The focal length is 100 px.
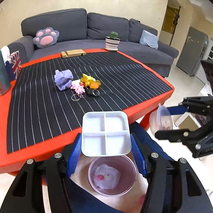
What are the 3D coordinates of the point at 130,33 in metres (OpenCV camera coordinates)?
(0.367, -1.125, 1.215)

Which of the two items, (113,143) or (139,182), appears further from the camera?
(139,182)

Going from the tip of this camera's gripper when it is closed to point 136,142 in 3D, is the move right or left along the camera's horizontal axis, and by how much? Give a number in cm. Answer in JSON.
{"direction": "right", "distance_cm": 3.1}

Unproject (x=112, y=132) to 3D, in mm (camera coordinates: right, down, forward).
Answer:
(7, 29, 112)

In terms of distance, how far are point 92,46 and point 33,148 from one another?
2.856 ft

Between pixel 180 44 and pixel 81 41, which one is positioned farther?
pixel 180 44

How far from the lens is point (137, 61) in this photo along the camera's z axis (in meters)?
0.518

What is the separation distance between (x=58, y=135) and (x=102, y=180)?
1.502ft

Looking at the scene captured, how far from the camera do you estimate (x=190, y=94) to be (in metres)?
1.434

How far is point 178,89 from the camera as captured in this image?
1429 mm

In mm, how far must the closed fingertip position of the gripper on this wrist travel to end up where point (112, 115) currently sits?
30

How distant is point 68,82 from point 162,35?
3964 mm

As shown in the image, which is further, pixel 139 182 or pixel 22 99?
pixel 139 182

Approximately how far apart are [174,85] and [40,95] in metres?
1.903

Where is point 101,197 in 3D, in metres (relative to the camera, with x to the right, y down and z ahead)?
(-0.027, 0.513, 0.399)

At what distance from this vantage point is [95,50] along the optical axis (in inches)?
22.44

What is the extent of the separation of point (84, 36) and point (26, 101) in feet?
3.937

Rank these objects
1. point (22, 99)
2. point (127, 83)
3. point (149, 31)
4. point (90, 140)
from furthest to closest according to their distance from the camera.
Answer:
point (149, 31), point (127, 83), point (22, 99), point (90, 140)

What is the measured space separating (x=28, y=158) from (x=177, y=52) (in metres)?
2.096

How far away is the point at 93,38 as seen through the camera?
42.19 inches

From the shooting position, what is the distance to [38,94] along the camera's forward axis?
236 millimetres

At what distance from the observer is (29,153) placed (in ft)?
0.427

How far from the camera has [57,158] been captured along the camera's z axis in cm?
6.6

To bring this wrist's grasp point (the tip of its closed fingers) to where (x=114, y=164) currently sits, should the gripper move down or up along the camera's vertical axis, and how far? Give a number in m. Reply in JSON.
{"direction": "down", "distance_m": 0.287}

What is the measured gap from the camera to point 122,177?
1.482ft

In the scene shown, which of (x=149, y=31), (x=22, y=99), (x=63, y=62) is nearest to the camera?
(x=22, y=99)

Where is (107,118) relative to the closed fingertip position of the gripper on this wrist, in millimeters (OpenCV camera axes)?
(2, -26, -1)
